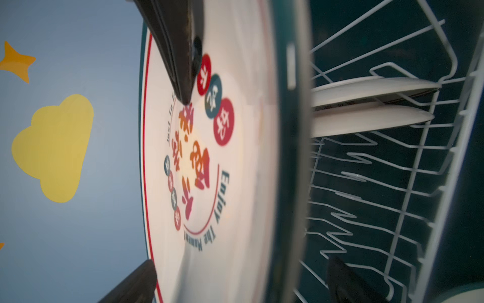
Which way must you shift to be aligned with the dish rack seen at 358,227: left or right? Reply in plain English.

Confirmed: right.

How far away from the fingertips is the plate seen at 363,87? Roughly is fine. Reply in plain English.

About 17 cm.

After a 30 cm push forward along its pointing axis, is the end effector still shy of the dish rack? Return a boolean.

False

